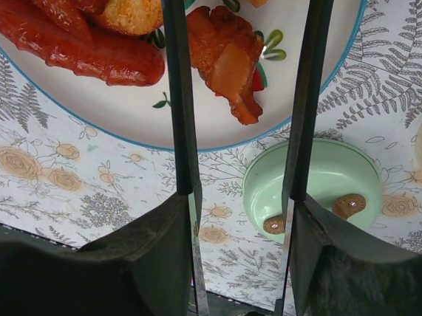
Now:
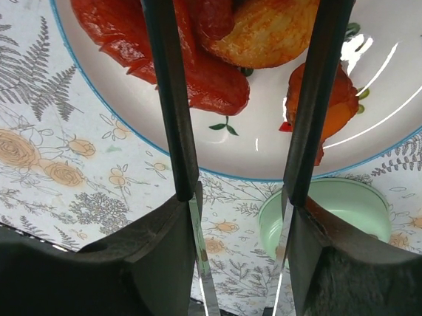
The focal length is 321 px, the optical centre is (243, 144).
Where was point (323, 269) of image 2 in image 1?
on the gripper
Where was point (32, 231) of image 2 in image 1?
[62, 240]
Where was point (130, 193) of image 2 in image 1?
[122, 189]
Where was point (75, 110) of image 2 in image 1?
[49, 117]
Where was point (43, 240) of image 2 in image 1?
[73, 248]
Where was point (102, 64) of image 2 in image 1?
[40, 65]
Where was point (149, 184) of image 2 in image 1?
[134, 178]
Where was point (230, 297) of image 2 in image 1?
[258, 291]
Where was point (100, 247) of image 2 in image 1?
on the gripper
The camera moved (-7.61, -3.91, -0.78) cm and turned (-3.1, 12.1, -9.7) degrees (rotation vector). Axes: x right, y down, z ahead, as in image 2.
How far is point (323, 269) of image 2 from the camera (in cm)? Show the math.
Same point in image 1: it moves with the camera, so can't triangulate
Estimated depth ~ 6.8 cm
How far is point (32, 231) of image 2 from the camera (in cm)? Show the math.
Same point in image 1: (62, 240)
Lens distortion: small
Corrected for the turn = (62, 240) rotated by (3.1, -12.1, 9.7) degrees = (-53, 193)
Disparity in x = -53 - 32 = -85 px
Pixels from centre = -53 - 243 = -296 px
Depth = (focal length * move right - pixels from centre * move ahead) / disparity = (321 * (-7.61) - (-296) * (-0.78)) / (-85) = (-2442.81 - 230.88) / (-85) = -2673.69 / (-85) = 31.5 cm
